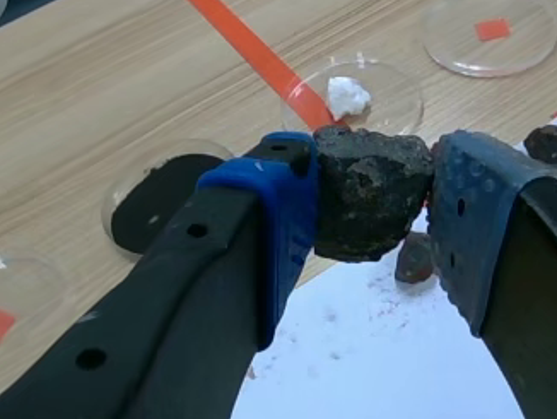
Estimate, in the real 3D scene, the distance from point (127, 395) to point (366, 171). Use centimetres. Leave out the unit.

8.1

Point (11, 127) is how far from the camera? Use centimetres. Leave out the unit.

49.2

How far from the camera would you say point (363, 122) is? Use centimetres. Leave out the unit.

42.1

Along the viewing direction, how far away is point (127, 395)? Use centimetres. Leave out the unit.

7.4

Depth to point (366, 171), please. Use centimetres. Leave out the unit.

14.2

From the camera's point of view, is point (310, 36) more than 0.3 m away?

Yes

